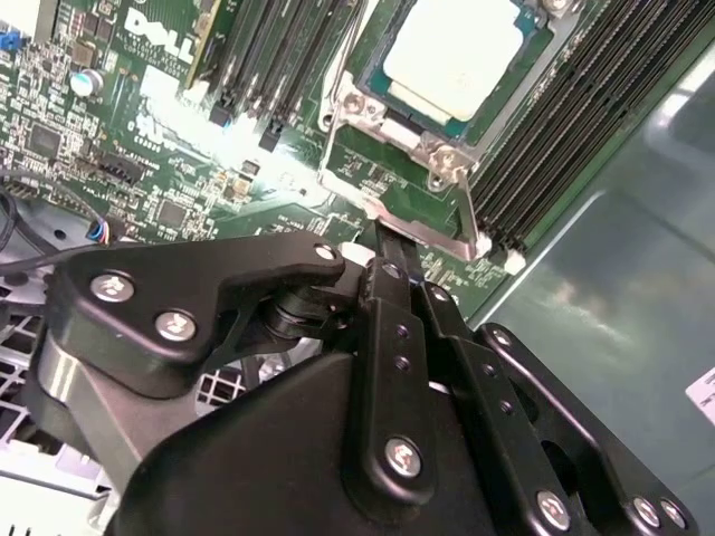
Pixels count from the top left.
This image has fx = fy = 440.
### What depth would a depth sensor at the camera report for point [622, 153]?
7.8 in

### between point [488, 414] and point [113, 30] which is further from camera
Point [113, 30]

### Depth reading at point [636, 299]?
6.4 in

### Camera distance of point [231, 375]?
10.2 in

